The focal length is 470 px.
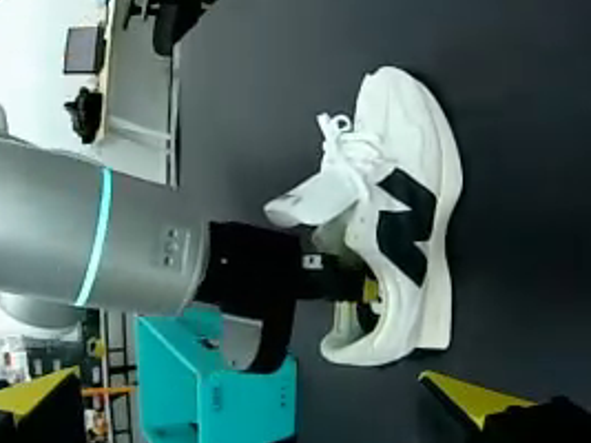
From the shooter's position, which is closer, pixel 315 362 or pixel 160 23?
pixel 315 362

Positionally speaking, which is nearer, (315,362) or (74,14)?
(315,362)

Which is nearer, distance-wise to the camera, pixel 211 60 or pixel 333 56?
pixel 333 56

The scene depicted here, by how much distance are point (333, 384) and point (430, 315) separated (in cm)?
22.8

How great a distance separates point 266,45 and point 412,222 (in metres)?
0.483

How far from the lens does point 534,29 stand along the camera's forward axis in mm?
340

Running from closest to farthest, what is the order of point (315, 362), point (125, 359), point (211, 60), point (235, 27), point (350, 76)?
point (350, 76), point (315, 362), point (235, 27), point (211, 60), point (125, 359)

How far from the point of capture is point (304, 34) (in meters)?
0.657

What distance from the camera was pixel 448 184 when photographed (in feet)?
1.372

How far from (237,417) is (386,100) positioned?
1.537 feet

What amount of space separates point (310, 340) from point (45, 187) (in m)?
0.473

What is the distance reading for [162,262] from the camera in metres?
0.289

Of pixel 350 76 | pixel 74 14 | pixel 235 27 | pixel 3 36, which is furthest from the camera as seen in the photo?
pixel 74 14

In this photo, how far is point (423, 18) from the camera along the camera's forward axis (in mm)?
452

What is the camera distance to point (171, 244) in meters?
0.293

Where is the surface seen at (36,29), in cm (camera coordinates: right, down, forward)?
(-187.6, -140.7, 283.9)

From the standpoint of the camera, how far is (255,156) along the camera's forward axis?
798 mm

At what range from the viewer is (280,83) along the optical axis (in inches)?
28.36

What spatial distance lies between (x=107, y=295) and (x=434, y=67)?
0.373 metres

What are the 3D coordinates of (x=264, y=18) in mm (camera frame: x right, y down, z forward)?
(-49, -355, 765)

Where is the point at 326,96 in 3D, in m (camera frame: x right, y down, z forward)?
(0.043, -0.167, 0.612)

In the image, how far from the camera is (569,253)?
0.326 m

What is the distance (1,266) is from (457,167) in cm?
38.1
